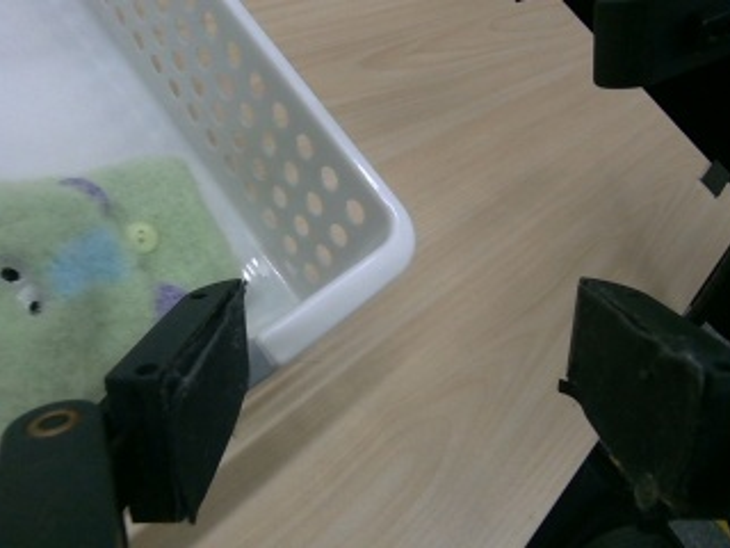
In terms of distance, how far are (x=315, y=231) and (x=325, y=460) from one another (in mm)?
91

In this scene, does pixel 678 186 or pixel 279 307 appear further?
pixel 678 186

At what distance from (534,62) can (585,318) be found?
359 mm

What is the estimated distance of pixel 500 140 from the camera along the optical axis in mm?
331

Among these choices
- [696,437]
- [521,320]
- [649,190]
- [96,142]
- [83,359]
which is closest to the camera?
[696,437]

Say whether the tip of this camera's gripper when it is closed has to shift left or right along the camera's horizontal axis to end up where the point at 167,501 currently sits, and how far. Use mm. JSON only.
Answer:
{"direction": "left", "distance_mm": 38}

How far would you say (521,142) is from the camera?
0.338m

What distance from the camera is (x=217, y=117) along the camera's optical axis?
0.677 feet

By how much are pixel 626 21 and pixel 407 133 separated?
192 millimetres

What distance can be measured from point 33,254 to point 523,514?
0.216m

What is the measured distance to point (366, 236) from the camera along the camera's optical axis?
0.559 feet

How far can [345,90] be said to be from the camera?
295 mm

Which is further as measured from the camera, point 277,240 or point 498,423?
point 498,423

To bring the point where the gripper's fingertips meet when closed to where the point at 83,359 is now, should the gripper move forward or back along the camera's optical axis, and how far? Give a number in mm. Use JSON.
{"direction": "forward", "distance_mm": 27}

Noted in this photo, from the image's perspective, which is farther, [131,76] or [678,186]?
[678,186]

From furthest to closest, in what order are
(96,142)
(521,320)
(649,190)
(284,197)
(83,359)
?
(649,190) > (521,320) > (96,142) > (284,197) > (83,359)

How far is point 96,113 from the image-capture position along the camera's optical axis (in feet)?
0.741

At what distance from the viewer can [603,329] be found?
84 millimetres

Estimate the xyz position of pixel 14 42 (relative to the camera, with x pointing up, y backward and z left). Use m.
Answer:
(0.105, -0.224, 0.158)

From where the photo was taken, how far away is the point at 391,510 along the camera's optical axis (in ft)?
0.657

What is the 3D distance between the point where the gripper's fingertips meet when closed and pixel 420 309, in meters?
0.136

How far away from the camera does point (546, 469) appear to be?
0.777ft

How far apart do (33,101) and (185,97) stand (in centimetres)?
6.6

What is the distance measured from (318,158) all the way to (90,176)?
8.2cm

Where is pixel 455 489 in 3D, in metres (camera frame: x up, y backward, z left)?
(-0.094, -0.214, -0.039)

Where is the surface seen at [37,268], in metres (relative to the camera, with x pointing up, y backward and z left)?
(0.002, -0.134, 0.088)

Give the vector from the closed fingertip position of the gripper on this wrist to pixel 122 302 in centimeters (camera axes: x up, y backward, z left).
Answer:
(-0.1, -3.8, 8.5)
